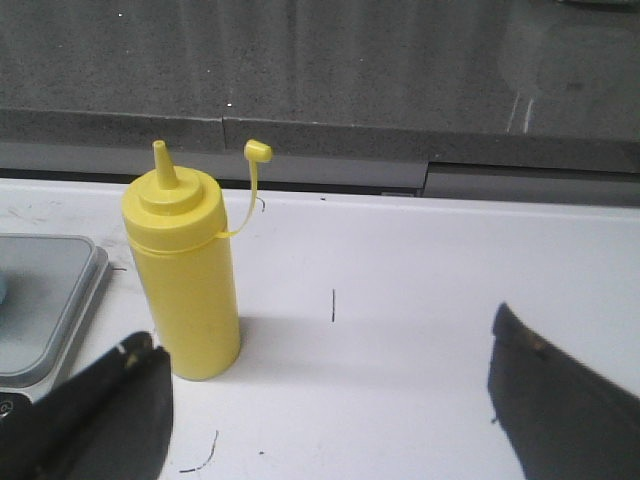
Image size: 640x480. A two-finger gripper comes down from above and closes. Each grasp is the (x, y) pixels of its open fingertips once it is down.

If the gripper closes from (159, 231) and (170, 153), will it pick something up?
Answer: Yes

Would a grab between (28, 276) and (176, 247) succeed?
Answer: No

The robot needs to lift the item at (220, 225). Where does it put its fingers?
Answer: [[111, 202], [222, 174]]

